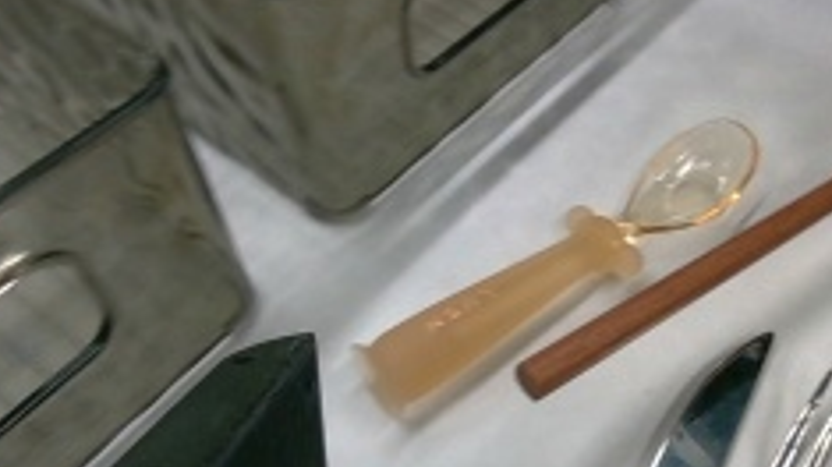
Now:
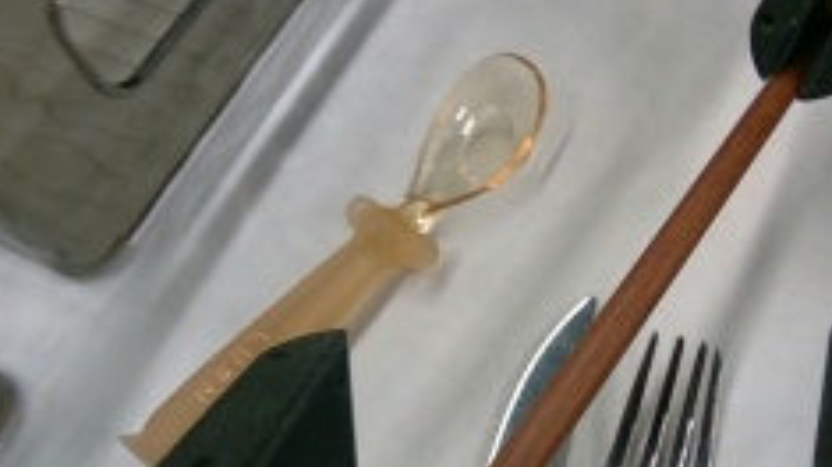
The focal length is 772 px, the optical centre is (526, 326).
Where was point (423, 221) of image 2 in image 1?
[631, 239]
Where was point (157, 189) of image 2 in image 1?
[406, 165]
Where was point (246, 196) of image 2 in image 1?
[475, 188]
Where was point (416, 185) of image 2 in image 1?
[628, 209]
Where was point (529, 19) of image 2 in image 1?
[737, 104]
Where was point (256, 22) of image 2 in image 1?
[515, 55]
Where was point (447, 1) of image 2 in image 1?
[669, 76]
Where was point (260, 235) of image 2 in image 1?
[483, 221]
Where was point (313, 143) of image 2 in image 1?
[539, 160]
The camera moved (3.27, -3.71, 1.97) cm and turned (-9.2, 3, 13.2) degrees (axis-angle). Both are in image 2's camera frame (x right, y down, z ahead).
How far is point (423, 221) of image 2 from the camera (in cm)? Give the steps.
Same point in image 1: (631, 239)
Lens distortion: small
Without the rotation = (631, 239) rotated by (9.2, -3, -13.2) degrees = (555, 94)
Shift in x = 555 − 423 = 132 px
Pixels from centre = 555 − 526 = 29 px
Depth = (focal length × move right − pixels from centre × move ahead) / shift = (772 × 3.27 − 29 × 1.97) / 132 = (2524.44 − 57.13) / 132 = 2467.31 / 132 = 18.7 cm
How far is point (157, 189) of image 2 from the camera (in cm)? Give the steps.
Same point in image 1: (406, 165)
Lens distortion: small
Without the rotation = (406, 165) rotated by (9.2, -3, -13.2) degrees = (308, 68)
Shift in x = 308 − 157 = 151 px
Pixels from centre = 308 − 526 = -218 px
Depth = (focal length × move right − pixels from centre × move ahead) / shift = (772 × 3.27 − (-218) × 1.97) / 151 = (2524.44 − (-429.46)) / 151 = 2953.9 / 151 = 19.6 cm
